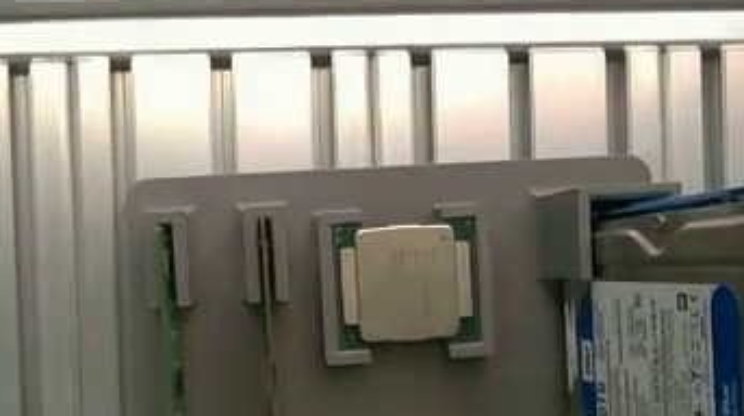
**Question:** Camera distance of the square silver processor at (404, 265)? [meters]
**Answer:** It's about 0.321 m away.

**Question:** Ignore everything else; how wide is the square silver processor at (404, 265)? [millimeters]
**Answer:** About 38 mm, judging by the image.

